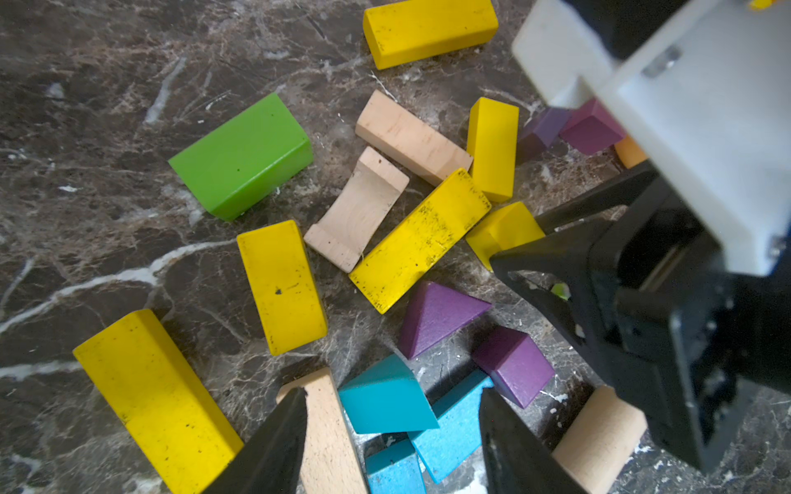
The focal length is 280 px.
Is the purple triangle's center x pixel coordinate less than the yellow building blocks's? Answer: no
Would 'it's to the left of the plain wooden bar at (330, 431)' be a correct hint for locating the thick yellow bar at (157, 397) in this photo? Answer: yes
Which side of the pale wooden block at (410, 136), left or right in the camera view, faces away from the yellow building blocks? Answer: right
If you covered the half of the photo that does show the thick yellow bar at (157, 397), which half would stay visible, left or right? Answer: right
